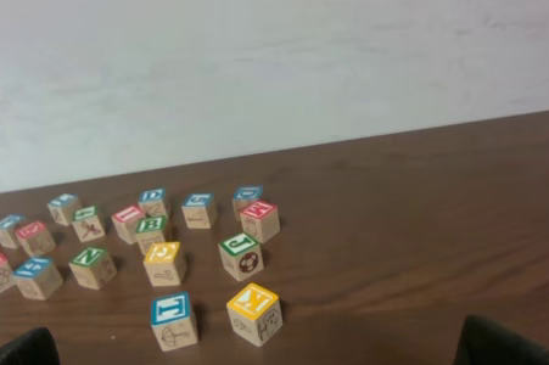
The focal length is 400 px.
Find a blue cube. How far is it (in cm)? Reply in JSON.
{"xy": [173, 321], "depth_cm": 29.8}
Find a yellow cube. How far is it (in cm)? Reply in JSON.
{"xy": [253, 314], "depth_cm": 29.1}
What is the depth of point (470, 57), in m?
0.547
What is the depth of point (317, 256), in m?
0.384
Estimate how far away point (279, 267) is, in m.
0.378
